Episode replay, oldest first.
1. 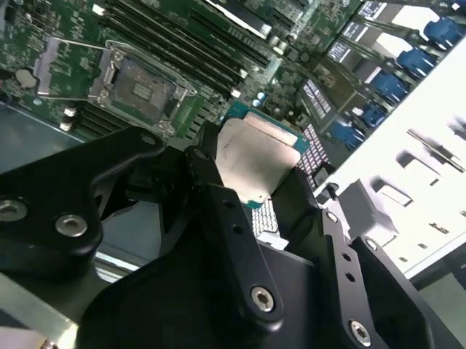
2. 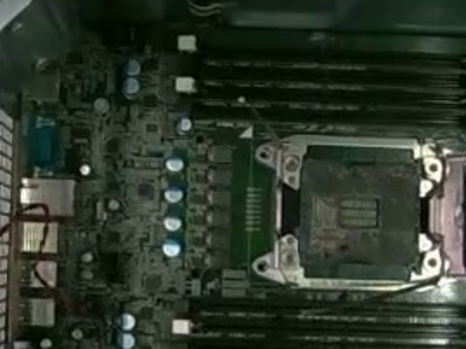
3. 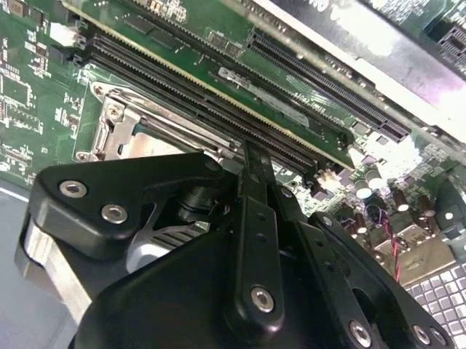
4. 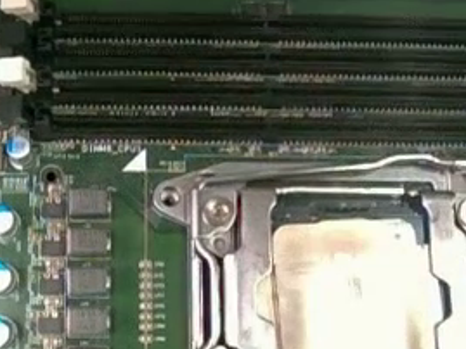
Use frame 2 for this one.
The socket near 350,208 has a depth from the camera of 34.6 centimetres.
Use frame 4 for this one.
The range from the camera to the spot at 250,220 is 18.2 centimetres.
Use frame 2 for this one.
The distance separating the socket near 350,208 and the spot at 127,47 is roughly 13.7 centimetres.
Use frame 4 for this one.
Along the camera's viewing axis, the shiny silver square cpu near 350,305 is 17.9 centimetres out.
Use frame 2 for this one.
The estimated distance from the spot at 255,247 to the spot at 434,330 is 9.6 centimetres.
